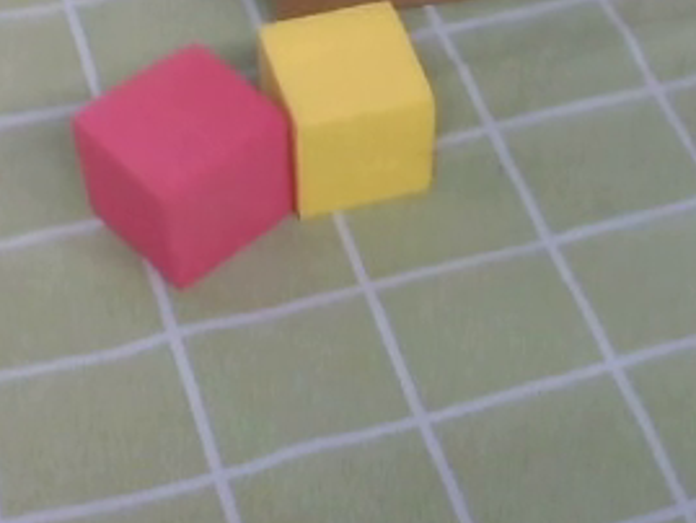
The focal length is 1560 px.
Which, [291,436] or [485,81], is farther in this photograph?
[485,81]

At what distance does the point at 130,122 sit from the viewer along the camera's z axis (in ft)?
1.226

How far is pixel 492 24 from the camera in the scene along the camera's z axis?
1.474 feet

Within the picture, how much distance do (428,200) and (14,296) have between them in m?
0.107

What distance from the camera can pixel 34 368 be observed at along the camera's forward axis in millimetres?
374

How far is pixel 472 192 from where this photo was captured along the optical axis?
409 millimetres

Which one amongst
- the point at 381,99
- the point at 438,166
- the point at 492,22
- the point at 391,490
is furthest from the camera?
the point at 492,22

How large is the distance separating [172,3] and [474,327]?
0.467 feet

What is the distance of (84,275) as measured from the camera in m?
0.391

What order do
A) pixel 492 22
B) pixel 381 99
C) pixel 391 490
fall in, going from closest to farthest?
pixel 391 490
pixel 381 99
pixel 492 22

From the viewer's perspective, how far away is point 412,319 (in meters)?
0.383

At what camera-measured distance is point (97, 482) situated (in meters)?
0.354

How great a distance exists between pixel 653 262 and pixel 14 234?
162 millimetres

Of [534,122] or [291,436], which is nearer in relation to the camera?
[291,436]

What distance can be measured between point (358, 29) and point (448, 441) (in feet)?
0.353

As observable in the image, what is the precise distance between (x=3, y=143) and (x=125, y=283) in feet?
0.193

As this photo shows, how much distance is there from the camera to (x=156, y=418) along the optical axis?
1.197ft

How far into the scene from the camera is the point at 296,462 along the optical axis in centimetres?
35.8

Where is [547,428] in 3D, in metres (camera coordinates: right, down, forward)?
(0.047, 0.039, 0.364)

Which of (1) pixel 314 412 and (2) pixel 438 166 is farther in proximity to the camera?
(2) pixel 438 166

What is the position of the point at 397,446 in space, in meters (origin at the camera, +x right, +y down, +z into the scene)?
(0.011, 0.043, 0.360)

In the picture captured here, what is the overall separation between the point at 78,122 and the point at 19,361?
0.191 feet

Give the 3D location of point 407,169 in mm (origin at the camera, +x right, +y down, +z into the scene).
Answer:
(15, -24, 400)
